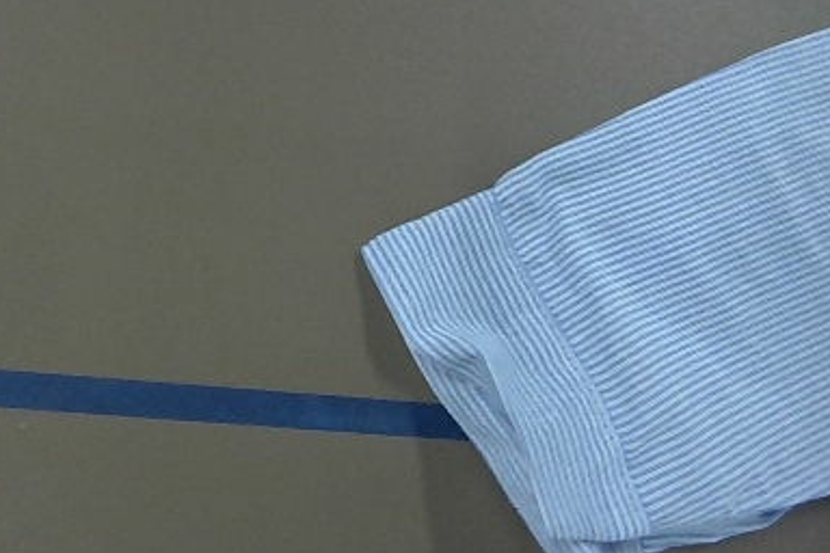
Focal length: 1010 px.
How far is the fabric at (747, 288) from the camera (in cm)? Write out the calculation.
Physical size ≈ 12.8 cm
Opposite edges: (679, 92), (820, 496)
Size in the image = √((820 − 679)² + (496 − 92)²) = 428 px
Depth = focal length × physical size / size in the image = 1010 × 12.8 / 428 = 30.2 cm
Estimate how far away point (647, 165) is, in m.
0.31
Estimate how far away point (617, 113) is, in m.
0.31
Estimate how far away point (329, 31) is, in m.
0.30
